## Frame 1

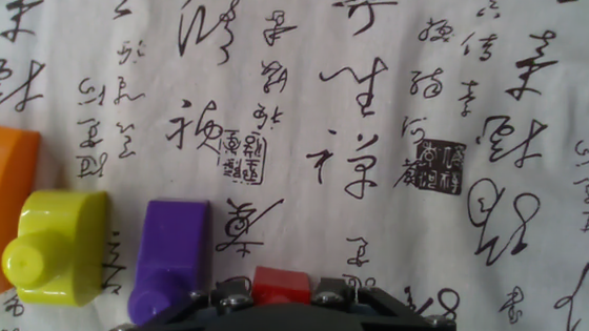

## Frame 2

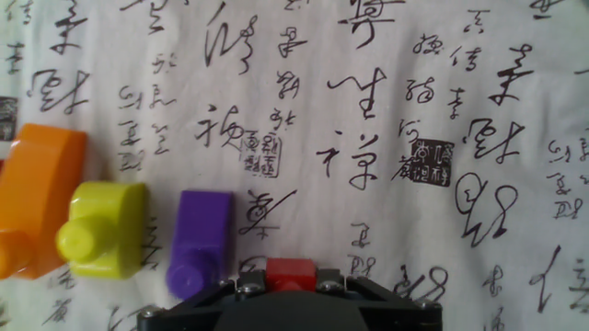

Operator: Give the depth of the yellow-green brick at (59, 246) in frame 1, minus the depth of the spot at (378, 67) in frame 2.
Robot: -4.9cm
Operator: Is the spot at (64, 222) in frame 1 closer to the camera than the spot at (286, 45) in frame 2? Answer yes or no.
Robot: yes
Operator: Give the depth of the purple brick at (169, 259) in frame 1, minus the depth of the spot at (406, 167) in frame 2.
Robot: -3.8cm
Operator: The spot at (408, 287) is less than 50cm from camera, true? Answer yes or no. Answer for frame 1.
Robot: yes
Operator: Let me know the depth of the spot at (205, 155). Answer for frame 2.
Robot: 28.4cm
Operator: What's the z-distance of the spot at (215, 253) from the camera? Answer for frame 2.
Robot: 25.0cm
